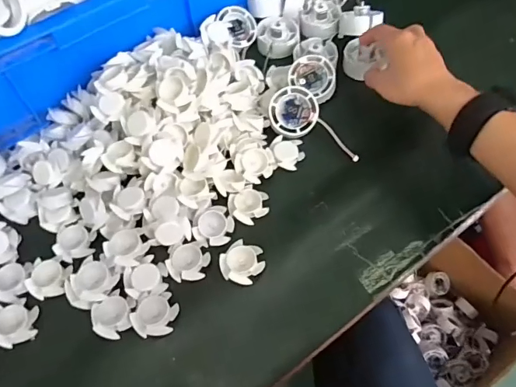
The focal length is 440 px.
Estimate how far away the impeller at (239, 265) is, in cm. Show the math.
Endpoints: (218, 262), (265, 262)
Real span ≈ 4.4 cm
Apparent span = 265 - 218 = 47 px
Depth = focal length × real span / apparent span = 440 × 4.4 / 47 = 41.2 cm
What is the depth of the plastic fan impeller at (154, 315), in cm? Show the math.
Endpoints: (129, 314), (178, 314)
Real span ≈ 4.4 cm
Apparent span = 178 - 129 = 49 px
Depth = focal length × real span / apparent span = 440 × 4.4 / 49 = 39.5 cm
